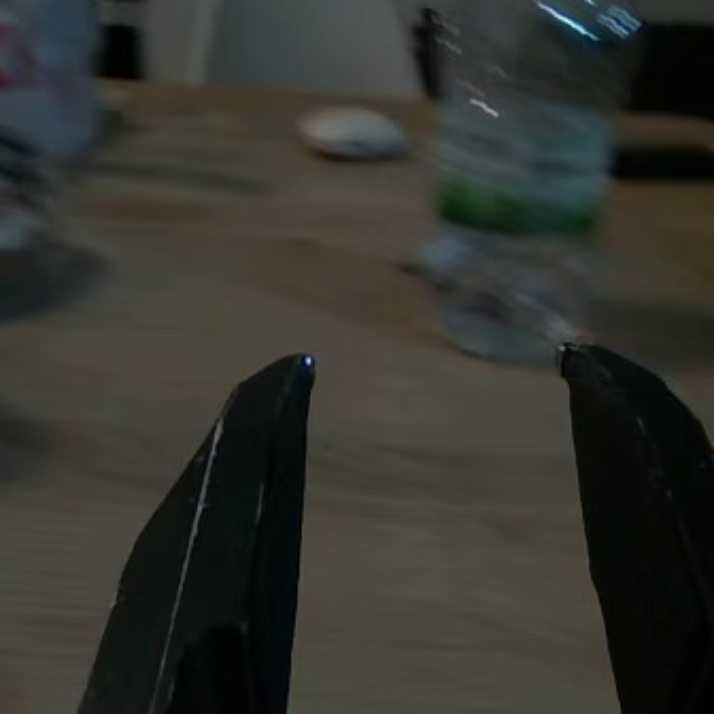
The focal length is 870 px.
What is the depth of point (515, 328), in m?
0.34
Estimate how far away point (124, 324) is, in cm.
35.9
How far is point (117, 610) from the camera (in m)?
0.07
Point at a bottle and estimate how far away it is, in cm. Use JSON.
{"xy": [540, 39], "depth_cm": 29.5}
